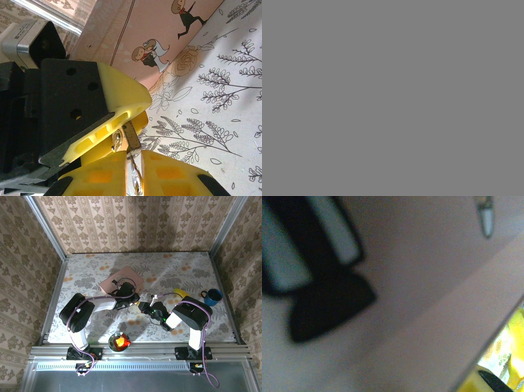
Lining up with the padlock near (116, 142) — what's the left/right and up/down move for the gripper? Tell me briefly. 1.1 centimetres left and 0.1 centimetres up, then it's aligned.
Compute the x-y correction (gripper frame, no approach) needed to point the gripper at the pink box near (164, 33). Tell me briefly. I'd say 2.7 centimetres right and 6.5 centimetres up.
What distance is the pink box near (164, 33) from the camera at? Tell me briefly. The depth is 13.6 centimetres.
